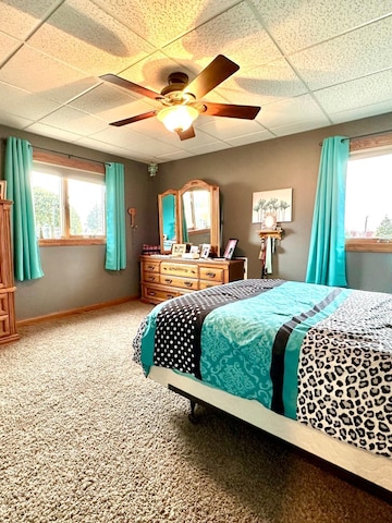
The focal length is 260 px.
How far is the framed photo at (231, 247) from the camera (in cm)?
396.9
